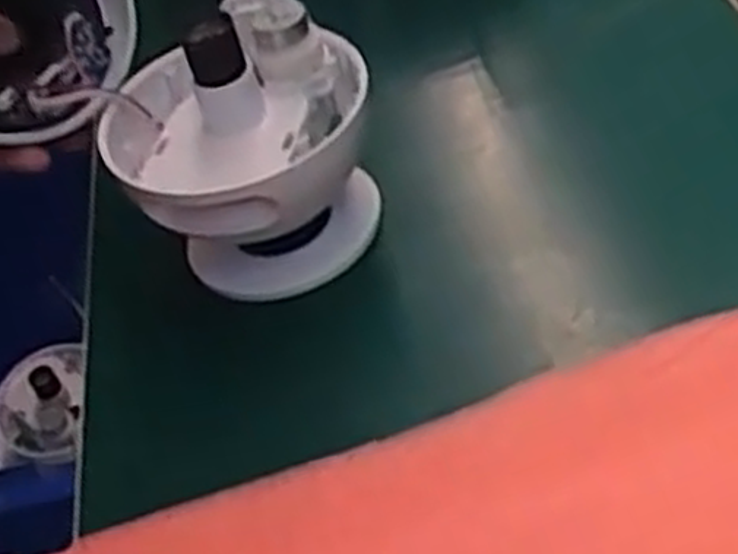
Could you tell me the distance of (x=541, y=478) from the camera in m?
0.40

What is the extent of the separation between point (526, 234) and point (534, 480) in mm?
139

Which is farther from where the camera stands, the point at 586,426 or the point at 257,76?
the point at 257,76

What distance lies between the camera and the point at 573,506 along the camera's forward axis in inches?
15.23

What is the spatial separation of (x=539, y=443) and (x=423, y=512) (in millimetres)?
47

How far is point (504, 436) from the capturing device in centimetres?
41.4

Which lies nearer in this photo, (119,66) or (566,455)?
(566,455)

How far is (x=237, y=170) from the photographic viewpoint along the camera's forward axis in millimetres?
465

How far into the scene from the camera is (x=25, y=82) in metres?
0.53

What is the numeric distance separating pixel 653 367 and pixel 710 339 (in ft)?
0.08

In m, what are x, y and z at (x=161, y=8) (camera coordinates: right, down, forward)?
(-0.194, -0.252, 1.092)

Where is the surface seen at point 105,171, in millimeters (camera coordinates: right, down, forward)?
(-110, -44, 486)

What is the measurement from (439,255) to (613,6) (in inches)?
8.08

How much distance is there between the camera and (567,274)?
50.0 cm

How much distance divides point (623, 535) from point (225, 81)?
243 millimetres

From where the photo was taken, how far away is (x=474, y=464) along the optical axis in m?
0.41

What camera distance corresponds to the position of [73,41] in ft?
1.84

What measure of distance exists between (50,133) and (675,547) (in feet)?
1.09

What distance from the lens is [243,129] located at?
50.2cm

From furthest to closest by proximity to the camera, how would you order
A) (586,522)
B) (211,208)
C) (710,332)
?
(211,208) > (710,332) > (586,522)

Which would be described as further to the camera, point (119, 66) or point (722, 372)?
point (119, 66)

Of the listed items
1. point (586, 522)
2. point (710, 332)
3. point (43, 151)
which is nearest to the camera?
point (586, 522)

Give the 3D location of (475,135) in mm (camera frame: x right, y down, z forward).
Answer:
(51, -68, 564)
